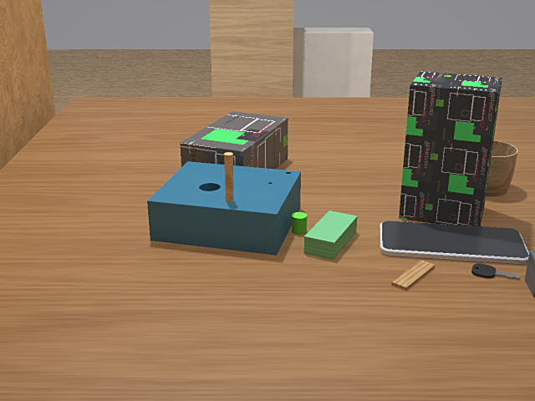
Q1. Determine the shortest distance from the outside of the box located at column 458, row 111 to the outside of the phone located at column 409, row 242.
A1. Around 3 mm

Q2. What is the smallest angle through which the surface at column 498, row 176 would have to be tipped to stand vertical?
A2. Around 4°

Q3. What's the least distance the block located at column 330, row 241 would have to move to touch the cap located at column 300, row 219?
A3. Around 18 mm

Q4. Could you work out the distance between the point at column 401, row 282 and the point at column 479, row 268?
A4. Around 93 mm

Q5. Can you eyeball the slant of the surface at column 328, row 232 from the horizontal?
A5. Around 0°

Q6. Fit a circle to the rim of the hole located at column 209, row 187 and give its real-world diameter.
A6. Around 25 mm

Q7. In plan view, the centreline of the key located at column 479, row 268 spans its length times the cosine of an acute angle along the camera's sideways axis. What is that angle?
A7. Around 25°

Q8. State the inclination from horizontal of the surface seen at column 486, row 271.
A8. Around 1°

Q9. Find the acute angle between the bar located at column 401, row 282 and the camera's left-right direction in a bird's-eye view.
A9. Around 50°

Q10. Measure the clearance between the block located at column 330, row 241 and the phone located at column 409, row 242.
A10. Around 27 mm

